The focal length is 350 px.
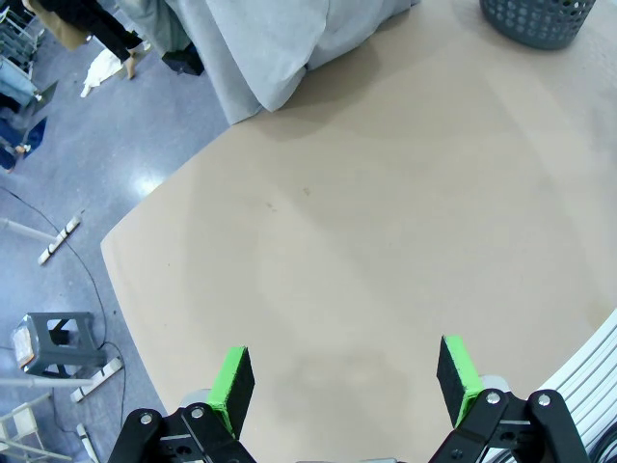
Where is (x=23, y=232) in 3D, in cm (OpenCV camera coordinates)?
(-170.0, -1.8, 160.4)

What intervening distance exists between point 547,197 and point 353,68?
1.169 feet

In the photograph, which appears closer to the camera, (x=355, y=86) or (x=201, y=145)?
(x=355, y=86)

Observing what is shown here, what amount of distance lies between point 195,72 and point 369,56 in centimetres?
165.6

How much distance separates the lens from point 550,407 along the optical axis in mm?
75

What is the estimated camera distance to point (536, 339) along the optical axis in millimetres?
351

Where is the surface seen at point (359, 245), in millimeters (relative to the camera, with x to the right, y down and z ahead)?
(68, 12, 447)

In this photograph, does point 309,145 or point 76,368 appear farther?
point 76,368

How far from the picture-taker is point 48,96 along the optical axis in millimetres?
2422

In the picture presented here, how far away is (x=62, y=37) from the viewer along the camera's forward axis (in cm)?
159.4

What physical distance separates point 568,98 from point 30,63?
15.195 ft

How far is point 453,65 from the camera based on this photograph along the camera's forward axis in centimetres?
47.2

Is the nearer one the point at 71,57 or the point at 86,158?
the point at 86,158

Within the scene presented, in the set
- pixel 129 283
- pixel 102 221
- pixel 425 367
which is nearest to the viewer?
pixel 425 367

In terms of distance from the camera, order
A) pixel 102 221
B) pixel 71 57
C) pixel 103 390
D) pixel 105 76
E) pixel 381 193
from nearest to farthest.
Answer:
pixel 381 193, pixel 103 390, pixel 102 221, pixel 105 76, pixel 71 57

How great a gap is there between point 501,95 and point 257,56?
359mm

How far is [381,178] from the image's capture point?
461 mm

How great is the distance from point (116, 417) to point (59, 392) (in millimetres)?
548

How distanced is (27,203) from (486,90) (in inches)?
116.80

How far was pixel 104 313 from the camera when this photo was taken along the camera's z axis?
1.62 m

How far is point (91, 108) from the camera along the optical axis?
2100 mm

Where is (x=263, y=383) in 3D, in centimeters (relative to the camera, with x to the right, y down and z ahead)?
(-5.7, 19.7, 43.6)

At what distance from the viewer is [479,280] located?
1.286ft
